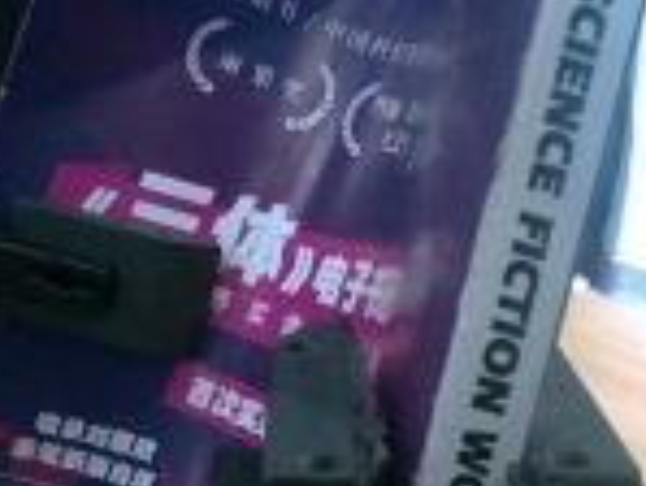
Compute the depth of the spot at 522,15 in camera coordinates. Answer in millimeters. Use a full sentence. In this image, the depth of the spot at 522,15 is roughly 76mm.
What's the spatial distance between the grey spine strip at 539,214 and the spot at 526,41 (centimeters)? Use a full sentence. The vector from the grey spine strip at 539,214 to the spot at 526,41 has a length of 1.3cm.
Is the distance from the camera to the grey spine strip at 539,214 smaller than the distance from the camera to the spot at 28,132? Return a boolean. true
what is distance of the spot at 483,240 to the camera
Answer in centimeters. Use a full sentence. From where the picture was taken, the spot at 483,240 is about 7.3cm away.
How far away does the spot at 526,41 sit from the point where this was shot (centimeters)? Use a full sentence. Measured from the camera, the spot at 526,41 is 7.2cm away.
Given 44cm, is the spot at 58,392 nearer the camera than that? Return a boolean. true
